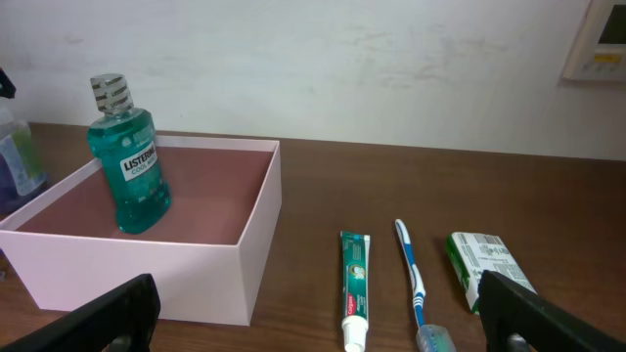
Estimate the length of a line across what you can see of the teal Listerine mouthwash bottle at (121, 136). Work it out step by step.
True size ~ 17.5 cm
Opposite edges: (106, 74), (144, 229)
Size in the image = sqrt((144 - 106)**2 + (229 - 74)**2) = 160 px
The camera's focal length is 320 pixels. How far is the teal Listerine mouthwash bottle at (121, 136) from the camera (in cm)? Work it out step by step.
Distance = focal length * true size / size in the image = 320 * 17.5 / 160 = 35.0 cm
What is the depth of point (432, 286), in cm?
31.5
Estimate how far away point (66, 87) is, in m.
0.65
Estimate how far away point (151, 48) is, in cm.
58.9
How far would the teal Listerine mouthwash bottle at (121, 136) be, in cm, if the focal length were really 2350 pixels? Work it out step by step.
Distance = focal length * true size / size in the image = 2350 * 17.5 / 160 = 257.0 cm
